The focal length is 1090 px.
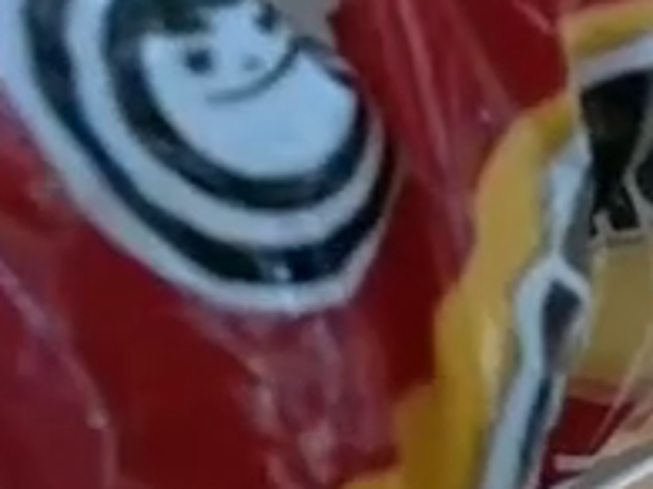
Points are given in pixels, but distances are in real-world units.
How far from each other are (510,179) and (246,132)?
0.01 metres

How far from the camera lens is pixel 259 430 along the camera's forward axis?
0.05 metres

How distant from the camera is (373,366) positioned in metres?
0.06

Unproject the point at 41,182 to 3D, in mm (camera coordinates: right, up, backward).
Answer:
(-12, 3, -50)

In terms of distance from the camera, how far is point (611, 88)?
0.06 m

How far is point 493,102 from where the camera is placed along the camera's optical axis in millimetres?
56

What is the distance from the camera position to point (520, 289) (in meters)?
0.06

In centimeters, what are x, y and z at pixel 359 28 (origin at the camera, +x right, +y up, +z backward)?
(0.2, 1.0, -5.4)

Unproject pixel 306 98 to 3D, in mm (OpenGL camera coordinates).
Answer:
(-1, 7, -53)

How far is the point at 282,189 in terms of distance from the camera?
53mm

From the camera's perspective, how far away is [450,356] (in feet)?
0.18

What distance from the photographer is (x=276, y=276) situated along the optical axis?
0.173 feet

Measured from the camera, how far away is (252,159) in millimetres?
52

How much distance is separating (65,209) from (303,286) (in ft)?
0.04
